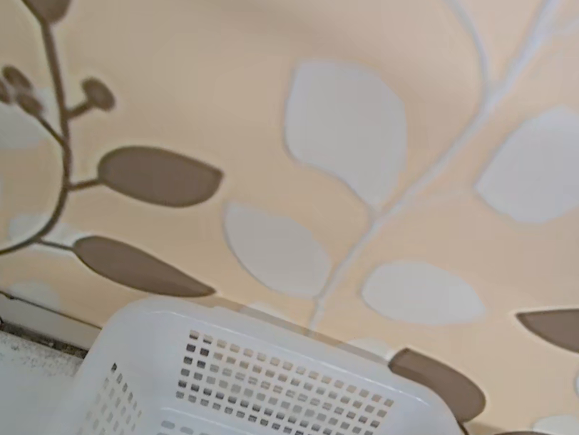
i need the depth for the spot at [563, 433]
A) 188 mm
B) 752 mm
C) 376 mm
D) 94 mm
C) 376 mm

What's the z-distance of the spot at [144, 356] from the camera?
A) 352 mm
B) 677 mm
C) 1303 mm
A) 352 mm

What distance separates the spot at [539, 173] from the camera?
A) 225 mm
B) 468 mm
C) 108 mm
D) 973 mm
A) 225 mm

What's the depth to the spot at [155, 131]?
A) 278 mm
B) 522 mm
A) 278 mm

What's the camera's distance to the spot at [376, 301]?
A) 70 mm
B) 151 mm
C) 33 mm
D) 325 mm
D) 325 mm

